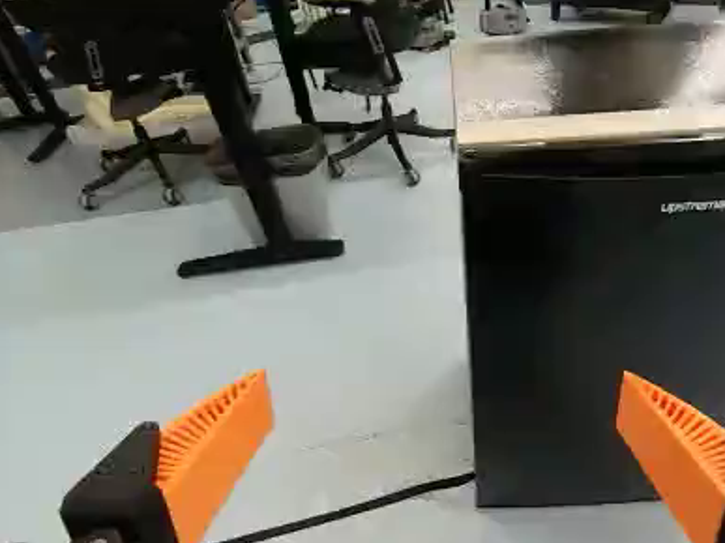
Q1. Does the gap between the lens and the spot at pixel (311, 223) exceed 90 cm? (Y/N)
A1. Y

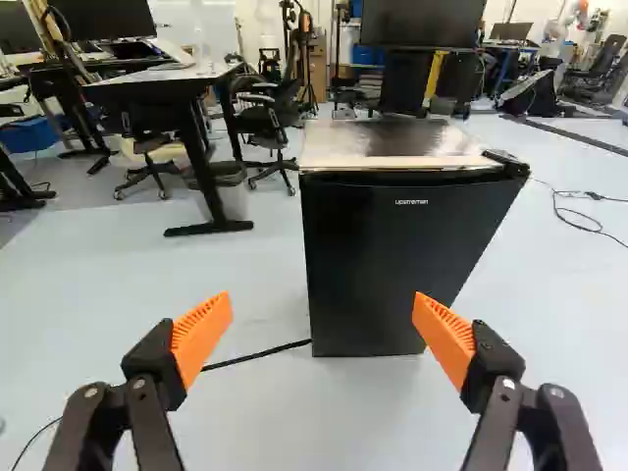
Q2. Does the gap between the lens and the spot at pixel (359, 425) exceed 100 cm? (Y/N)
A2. N

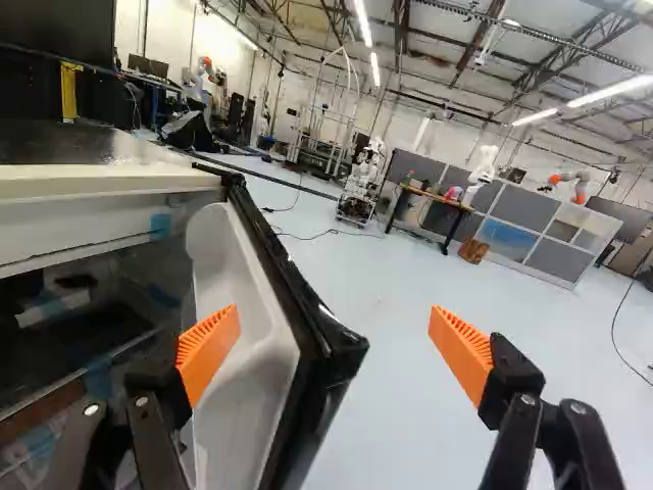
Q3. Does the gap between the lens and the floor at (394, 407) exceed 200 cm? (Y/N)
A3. N

